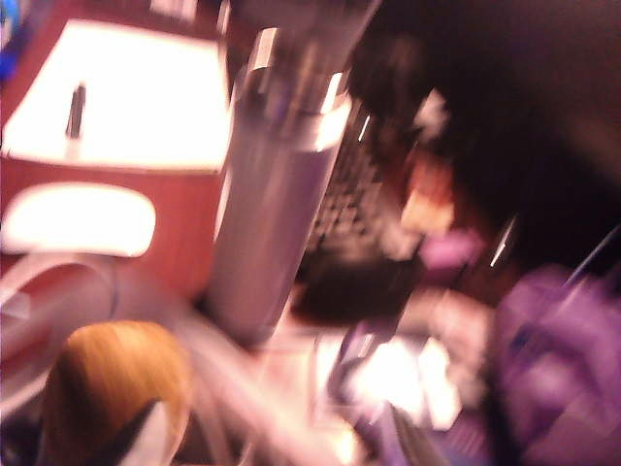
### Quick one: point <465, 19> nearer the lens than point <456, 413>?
no

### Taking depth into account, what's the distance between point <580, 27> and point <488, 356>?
~12.8 inches

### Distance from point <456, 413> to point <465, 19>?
~18.4 inches

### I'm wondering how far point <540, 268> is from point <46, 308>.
~18.4 inches

